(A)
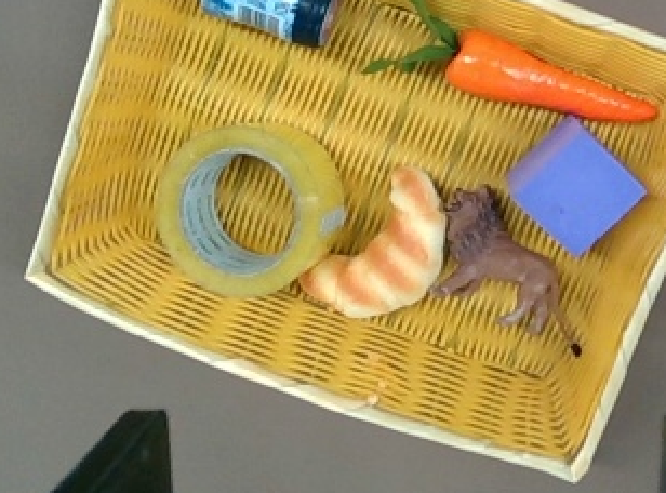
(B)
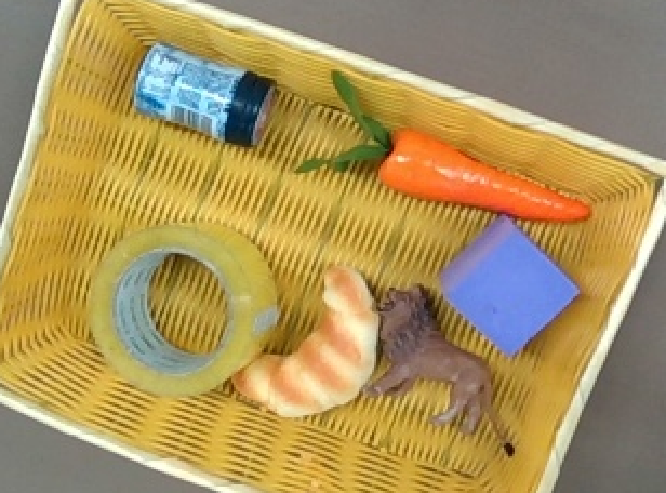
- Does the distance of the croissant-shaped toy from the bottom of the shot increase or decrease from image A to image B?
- decrease
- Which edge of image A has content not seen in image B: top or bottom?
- bottom
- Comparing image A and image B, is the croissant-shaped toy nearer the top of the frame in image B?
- no
